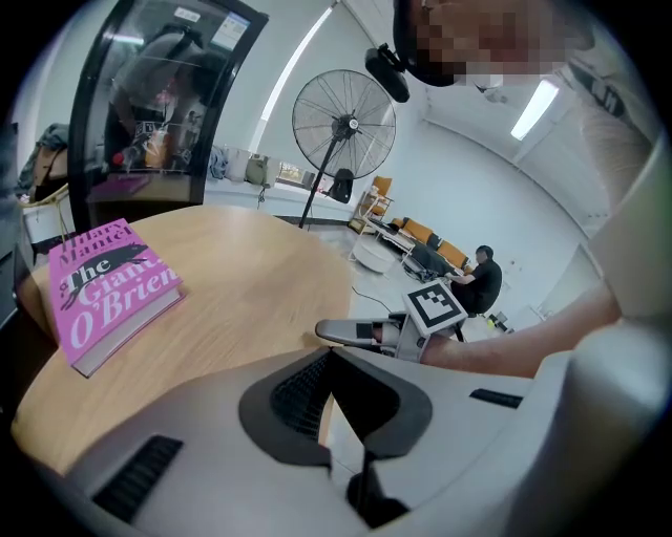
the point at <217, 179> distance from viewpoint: 3 ft
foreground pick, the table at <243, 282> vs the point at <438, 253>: The table at <243, 282>
